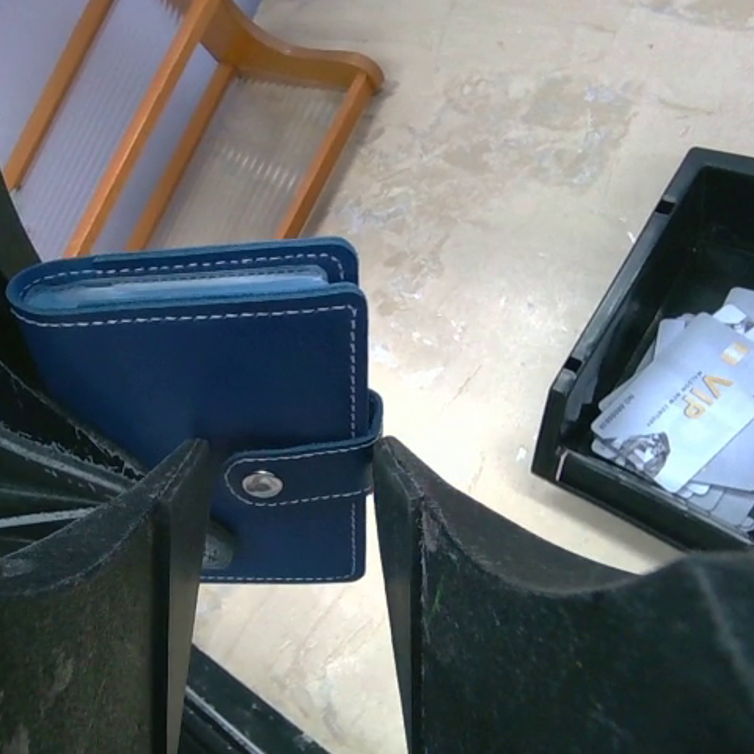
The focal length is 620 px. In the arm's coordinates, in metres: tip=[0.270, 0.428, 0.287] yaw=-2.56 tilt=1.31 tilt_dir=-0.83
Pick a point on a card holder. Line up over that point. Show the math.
Card holder: at (233, 346)
Spot straight below the gripper: (289, 450)
Error right in the image ~ 0.005 m (measured parallel to the ground, though from here the point appears left of the landing spot)
Error up in the image ~ 0.015 m
Image right, in the arm's axes = (cos(yaw), sin(yaw)) = (cos(-2.56), sin(-2.56)) = (-0.836, -0.549)
Image up, in the arm's axes = (-sin(yaw), cos(yaw)) = (0.549, -0.836)
Move = error right * image right + error up * image up = 0.005 * (-0.836, -0.549) + 0.015 * (0.549, -0.836) = (0.004, -0.015) m
New position = tip + move = (0.270, 0.428) + (0.004, -0.015) = (0.274, 0.413) m
Length of the move = sqrt(0.004**2 + (-0.015)**2) = 0.016 m
Already lined up (within 0.02 m)? 0.016 < 0.02, so yes
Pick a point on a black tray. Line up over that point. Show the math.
Black tray: at (712, 239)
Spot straight below the gripper: (289, 450)
Error right in the image ~ 0.126 m
Error up in the image ~ 0.157 m
Image right, in the arm's axes = (cos(yaw), sin(yaw)) = (cos(-2.56), sin(-2.56)) = (-0.836, -0.549)
Image up, in the arm's axes = (-sin(yaw), cos(yaw)) = (0.549, -0.836)
Move = error right * image right + error up * image up = 0.126 * (-0.836, -0.549) + 0.157 * (0.549, -0.836) = (-0.019, -0.200) m
New position = tip + move = (0.270, 0.428) + (-0.019, -0.200) = (0.251, 0.228) m
Length of the move = sqrt((-0.019)**2 + (-0.200)**2) = 0.201 m
Already lined up (within 0.02 m)? 0.201 >= 0.02, so no
